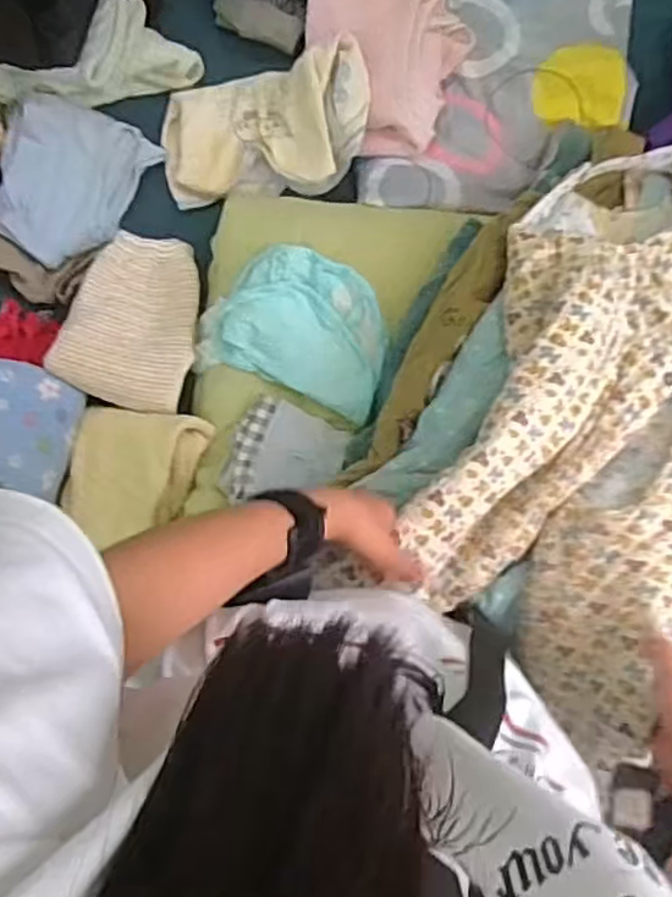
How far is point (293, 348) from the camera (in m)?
0.757
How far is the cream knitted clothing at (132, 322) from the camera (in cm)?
82.3
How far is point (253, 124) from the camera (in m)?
0.797
